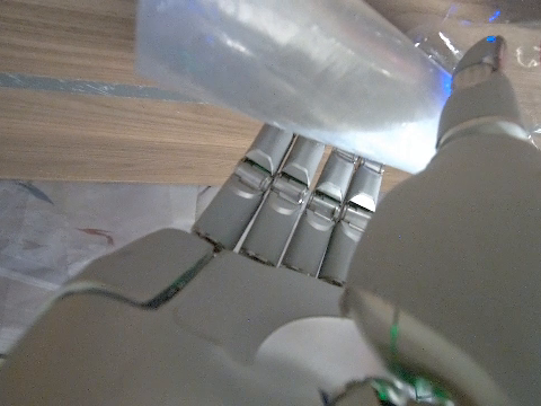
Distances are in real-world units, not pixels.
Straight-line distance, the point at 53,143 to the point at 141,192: 15 cm.
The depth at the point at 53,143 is 35 cm.
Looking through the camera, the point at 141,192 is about 49 cm away.
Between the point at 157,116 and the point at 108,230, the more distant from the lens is the point at 108,230.
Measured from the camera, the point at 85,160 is 39 cm away.
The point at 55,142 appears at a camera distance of 35 cm.
